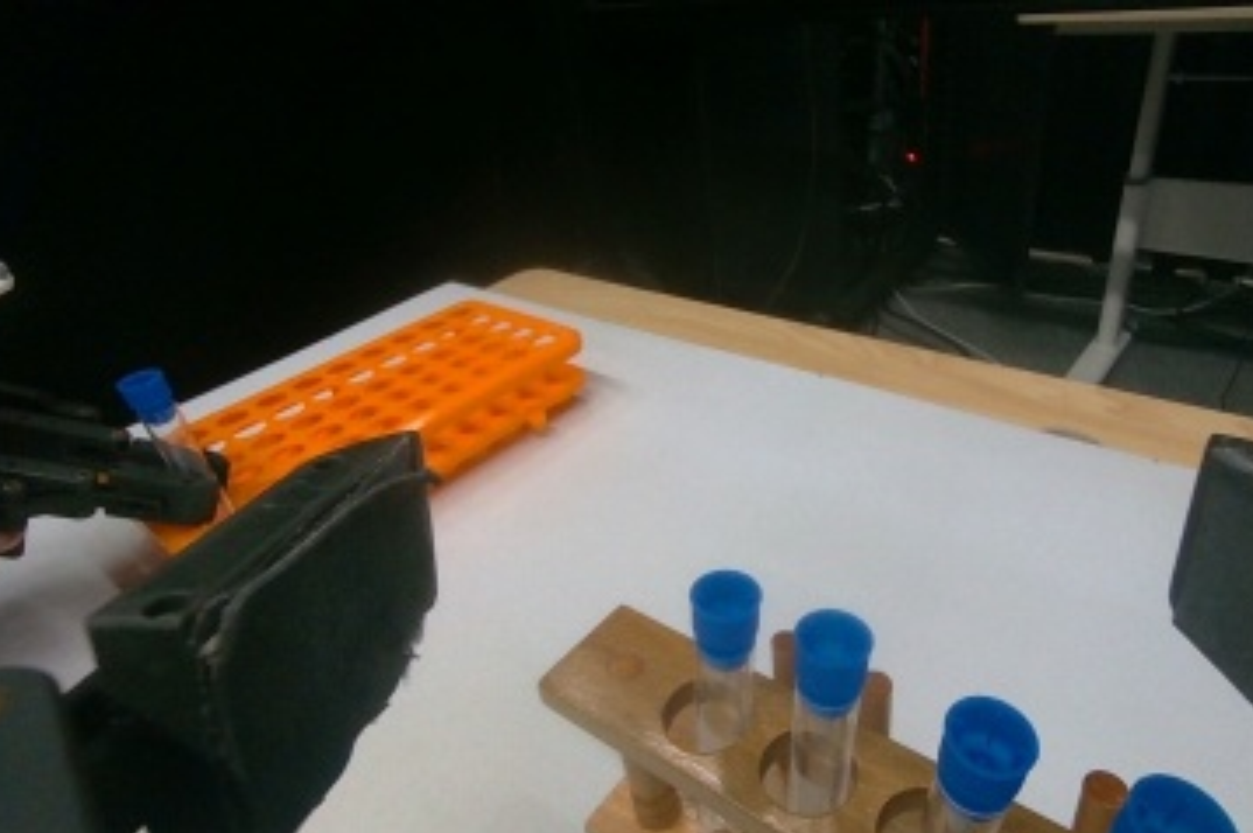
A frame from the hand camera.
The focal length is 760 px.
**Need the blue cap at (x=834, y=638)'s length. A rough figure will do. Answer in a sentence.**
It measures roughly 2 centimeters.

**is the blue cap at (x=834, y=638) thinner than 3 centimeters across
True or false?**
true

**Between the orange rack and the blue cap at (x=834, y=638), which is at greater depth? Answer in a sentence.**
The orange rack is further.

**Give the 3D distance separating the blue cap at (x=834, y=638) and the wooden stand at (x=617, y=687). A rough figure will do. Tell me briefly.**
approx 7 centimeters

